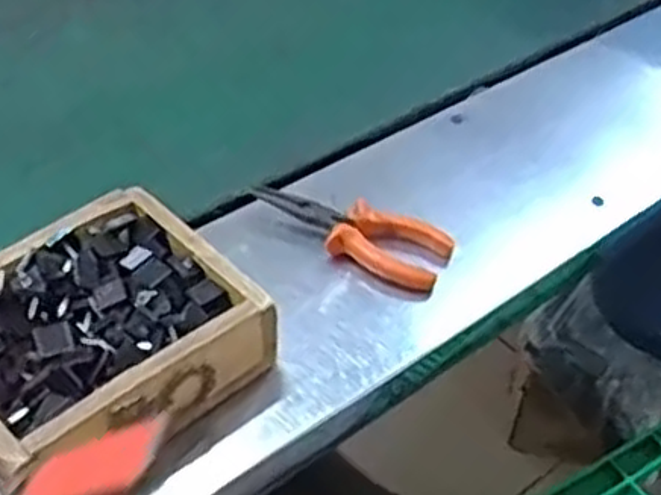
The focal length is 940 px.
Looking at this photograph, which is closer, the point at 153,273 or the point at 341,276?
the point at 153,273

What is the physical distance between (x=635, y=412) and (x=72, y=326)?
0.935 metres

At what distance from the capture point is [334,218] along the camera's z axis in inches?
27.55

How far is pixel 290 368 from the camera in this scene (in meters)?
0.627

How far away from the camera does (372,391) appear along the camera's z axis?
61.9 cm

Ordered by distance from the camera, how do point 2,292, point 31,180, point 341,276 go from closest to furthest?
point 2,292, point 341,276, point 31,180

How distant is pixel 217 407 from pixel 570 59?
494 millimetres

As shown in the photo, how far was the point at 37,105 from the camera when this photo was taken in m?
0.817

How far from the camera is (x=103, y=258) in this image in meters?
0.606

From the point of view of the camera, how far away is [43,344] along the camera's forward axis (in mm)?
572

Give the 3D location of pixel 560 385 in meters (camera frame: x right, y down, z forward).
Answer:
(0.327, 0.197, 1.325)

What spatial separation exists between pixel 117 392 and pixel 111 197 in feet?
0.565

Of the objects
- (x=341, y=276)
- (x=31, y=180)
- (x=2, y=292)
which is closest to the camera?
(x=2, y=292)

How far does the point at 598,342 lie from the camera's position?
1.268m

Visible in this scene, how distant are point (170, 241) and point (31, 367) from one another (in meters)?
0.118

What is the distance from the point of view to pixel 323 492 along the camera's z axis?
1036 millimetres

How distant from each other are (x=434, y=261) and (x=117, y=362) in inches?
9.83

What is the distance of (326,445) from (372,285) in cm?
12.0

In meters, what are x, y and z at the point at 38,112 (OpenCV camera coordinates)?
(-0.251, -0.116, 0.814)

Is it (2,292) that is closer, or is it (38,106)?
(2,292)

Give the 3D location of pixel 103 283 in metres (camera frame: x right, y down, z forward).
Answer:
(-0.141, 0.023, 0.588)

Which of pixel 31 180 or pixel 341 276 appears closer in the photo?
pixel 341 276

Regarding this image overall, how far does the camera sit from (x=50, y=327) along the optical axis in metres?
0.577
